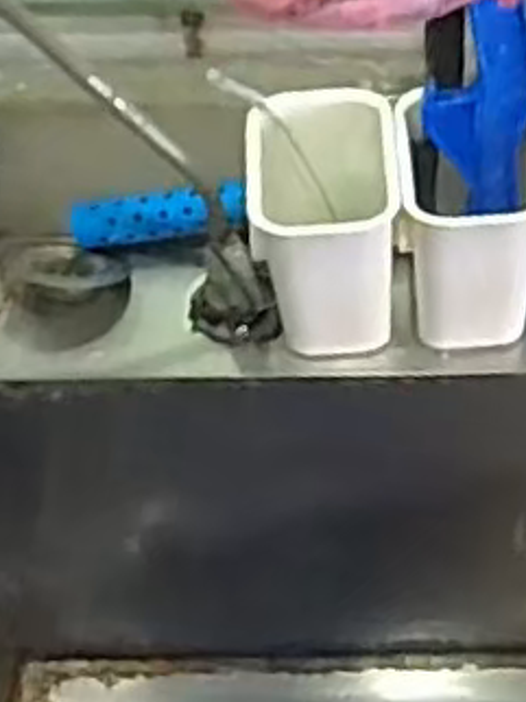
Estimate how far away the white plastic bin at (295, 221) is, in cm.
65.4
